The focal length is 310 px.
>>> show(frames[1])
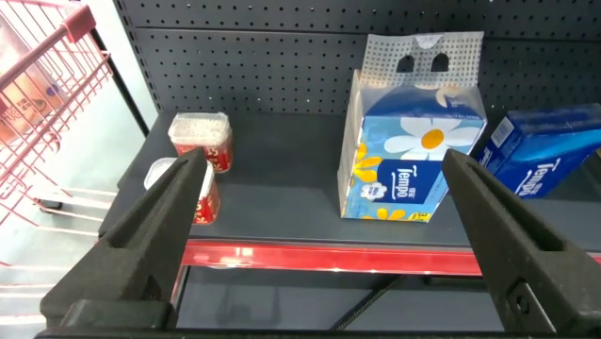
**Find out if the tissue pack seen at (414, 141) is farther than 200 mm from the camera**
yes

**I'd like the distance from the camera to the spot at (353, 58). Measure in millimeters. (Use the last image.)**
approx. 558 mm

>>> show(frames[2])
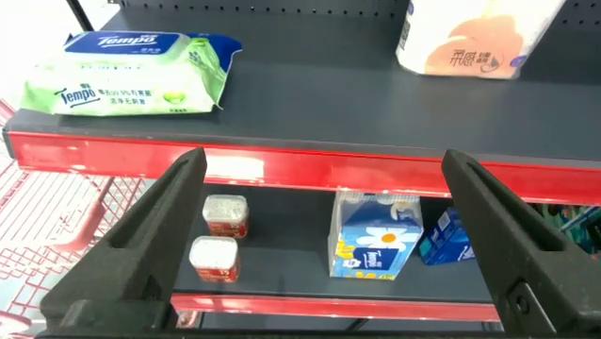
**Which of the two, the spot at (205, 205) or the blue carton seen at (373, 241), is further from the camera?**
the spot at (205, 205)

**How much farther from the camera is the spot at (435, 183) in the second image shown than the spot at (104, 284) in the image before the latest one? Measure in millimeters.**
235 mm

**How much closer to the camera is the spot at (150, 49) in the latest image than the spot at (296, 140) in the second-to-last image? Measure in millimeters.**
297 mm

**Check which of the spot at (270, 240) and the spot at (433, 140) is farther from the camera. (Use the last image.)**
the spot at (270, 240)

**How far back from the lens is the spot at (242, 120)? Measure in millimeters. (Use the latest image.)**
approx. 322 mm

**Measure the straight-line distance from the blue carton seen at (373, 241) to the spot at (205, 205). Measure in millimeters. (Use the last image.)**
approx. 355 mm

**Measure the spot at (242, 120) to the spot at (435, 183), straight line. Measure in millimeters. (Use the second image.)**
approx. 203 mm

